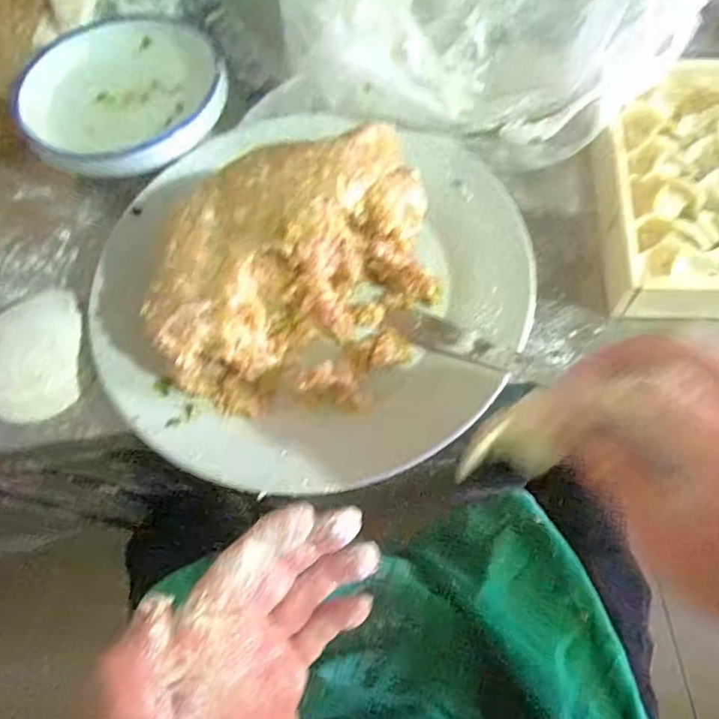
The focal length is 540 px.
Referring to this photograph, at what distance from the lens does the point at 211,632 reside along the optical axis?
248mm

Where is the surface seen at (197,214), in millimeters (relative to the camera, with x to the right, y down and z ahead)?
(-93, -84, 329)

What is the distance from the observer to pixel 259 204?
327mm

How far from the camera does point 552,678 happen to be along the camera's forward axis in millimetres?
420

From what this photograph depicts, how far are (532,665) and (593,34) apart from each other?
49.8 cm

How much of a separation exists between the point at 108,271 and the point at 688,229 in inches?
15.68

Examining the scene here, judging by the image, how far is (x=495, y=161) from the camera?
0.425 metres

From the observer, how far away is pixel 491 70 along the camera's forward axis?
44.1 cm

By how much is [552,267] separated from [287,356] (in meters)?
0.201

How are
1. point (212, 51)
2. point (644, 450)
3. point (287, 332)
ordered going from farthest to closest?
point (212, 51), point (287, 332), point (644, 450)

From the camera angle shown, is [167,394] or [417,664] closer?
[167,394]

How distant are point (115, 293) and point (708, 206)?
410mm

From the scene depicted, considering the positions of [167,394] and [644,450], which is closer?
[644,450]

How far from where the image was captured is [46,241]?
0.443m

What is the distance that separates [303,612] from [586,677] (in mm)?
279

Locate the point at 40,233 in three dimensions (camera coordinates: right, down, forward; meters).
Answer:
(-0.246, -0.097, 0.448)

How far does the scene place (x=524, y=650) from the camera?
0.443 meters

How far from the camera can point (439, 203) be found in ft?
1.305

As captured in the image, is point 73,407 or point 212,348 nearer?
point 212,348

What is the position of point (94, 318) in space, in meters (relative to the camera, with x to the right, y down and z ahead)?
(-0.172, -0.026, 0.374)

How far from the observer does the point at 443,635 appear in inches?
18.75

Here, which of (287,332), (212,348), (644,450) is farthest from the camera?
(287,332)

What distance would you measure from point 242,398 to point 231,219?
107mm
